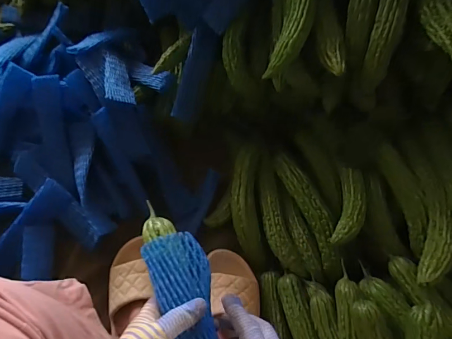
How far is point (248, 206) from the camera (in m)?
0.675
